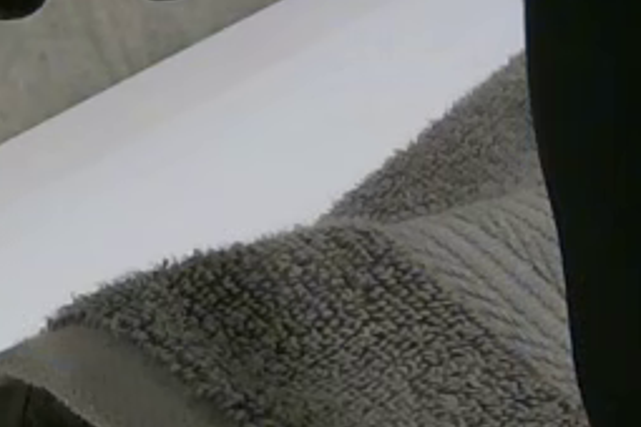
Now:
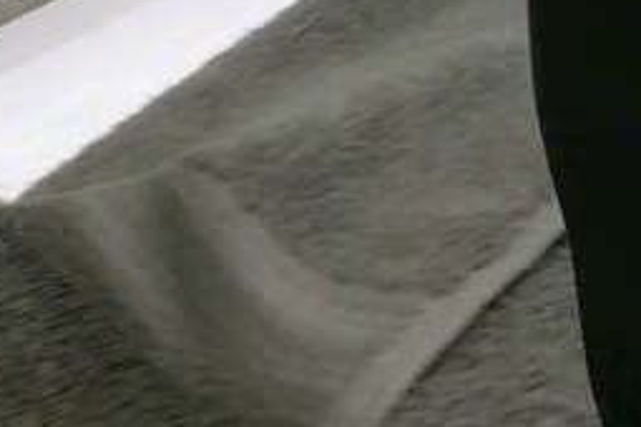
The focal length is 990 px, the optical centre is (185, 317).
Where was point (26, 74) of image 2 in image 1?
[228, 94]
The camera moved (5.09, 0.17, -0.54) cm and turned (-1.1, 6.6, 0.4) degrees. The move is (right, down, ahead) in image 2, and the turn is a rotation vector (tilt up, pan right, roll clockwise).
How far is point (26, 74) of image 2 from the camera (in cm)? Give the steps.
Same point in image 1: (228, 94)
Lens distortion: small
Without the rotation = (228, 94) rotated by (1.1, -6.6, -0.4) degrees = (112, 74)
Shift in x = 112 - 26 = 86 px
Pixels from centre = 112 - 185 = -73 px
Depth = (focal length * move right - pixels from centre * move ahead) / shift = (990 * 5.09 - (-73) * (-0.54)) / 86 = (5039.1 - 39.42) / 86 = 4999.68 / 86 = 58.1 cm
